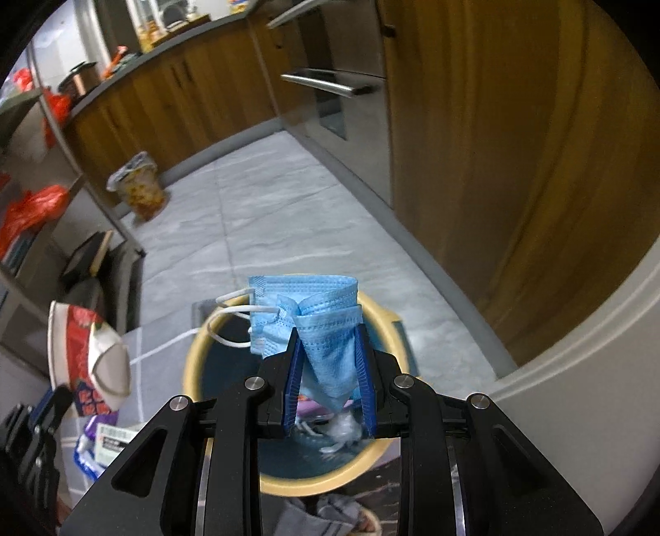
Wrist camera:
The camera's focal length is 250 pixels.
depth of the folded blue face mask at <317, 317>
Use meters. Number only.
0.109
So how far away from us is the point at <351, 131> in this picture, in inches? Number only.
22.4
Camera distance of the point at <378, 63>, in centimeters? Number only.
31.7
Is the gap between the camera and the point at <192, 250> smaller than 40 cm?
no
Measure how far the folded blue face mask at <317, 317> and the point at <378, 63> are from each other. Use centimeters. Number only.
43.9
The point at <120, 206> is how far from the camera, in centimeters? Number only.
112.6
